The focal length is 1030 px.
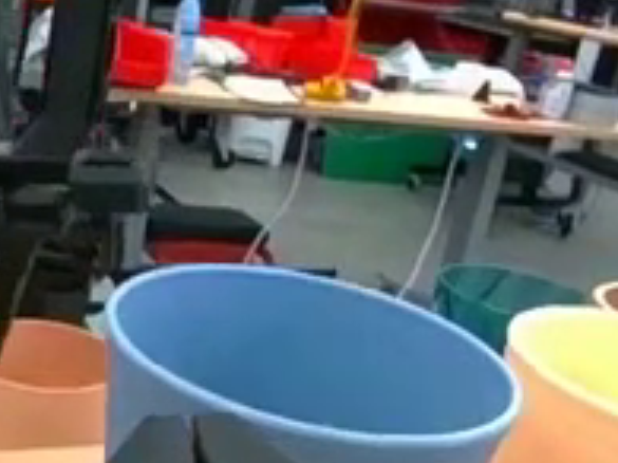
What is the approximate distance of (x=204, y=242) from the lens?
3044 mm

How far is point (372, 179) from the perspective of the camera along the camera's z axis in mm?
4894

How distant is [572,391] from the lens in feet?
0.842

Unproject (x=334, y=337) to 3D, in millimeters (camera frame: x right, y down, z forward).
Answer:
(5, 25, 242)

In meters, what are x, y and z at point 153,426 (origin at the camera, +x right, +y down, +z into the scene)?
(-0.015, 0.019, 0.098)

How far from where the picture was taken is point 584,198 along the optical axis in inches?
202.11

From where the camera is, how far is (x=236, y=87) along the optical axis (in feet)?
8.446

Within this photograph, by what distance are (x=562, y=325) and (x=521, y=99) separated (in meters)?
3.020

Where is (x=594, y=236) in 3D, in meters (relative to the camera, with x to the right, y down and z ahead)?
(1.191, 0.028, 4.787)

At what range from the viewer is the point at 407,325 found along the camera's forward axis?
0.237 m

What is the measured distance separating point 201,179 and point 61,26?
381.0 cm

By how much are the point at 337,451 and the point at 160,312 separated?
65mm

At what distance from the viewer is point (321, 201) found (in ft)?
14.816

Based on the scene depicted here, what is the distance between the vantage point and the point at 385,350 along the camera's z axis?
9.35 inches

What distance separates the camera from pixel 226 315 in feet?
0.771
